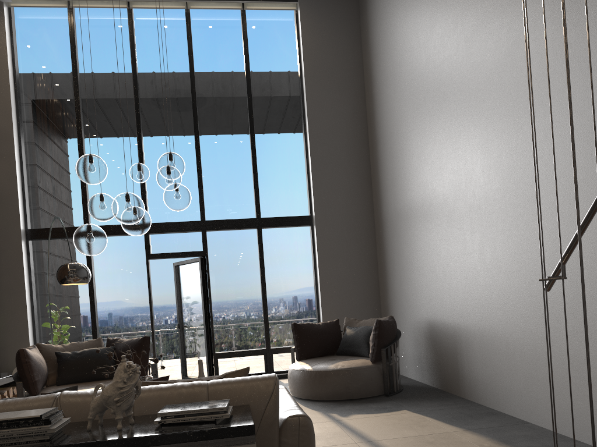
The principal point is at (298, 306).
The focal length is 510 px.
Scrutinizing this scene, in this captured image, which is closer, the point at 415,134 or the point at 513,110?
the point at 513,110

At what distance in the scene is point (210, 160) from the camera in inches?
314

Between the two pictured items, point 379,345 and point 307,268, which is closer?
point 379,345

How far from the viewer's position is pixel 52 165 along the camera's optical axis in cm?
763

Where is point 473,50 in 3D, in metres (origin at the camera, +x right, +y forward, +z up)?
(1.62, 4.72, 2.37)

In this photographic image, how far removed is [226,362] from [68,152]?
13.0ft

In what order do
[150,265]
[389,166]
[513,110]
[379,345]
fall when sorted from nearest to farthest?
[513,110] < [379,345] < [389,166] < [150,265]

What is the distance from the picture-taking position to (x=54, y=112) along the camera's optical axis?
7.63m

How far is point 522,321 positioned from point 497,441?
3.51 ft

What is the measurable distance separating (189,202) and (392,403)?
2925 mm

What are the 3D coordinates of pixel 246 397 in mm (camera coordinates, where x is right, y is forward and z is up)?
(-236, 2310, -414)

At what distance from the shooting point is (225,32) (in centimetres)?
801

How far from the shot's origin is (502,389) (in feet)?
15.3

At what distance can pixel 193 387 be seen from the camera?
2.32 metres

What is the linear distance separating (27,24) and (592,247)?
324 inches

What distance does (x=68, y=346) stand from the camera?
241 inches

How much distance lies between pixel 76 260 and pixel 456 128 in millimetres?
5645

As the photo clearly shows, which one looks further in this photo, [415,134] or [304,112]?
[304,112]

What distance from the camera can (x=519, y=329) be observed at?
14.2ft

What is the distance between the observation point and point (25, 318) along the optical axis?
24.0ft

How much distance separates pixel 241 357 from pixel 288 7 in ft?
18.2

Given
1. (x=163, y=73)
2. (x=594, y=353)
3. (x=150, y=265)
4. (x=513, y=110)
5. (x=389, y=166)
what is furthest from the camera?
(x=150, y=265)

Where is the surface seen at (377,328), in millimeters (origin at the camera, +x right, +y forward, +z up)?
(903, 5835, -253)
